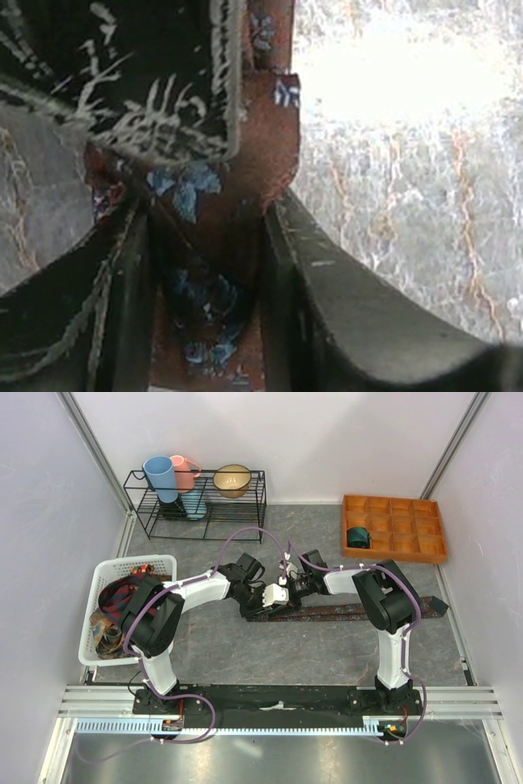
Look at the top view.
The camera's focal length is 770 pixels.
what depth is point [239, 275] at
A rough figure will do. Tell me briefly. Around 0.14 m.
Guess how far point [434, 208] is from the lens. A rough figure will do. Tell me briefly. 0.16 m or so.
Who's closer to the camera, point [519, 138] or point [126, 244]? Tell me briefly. Point [126, 244] is the nearer one.
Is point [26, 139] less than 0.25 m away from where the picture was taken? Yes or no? Yes
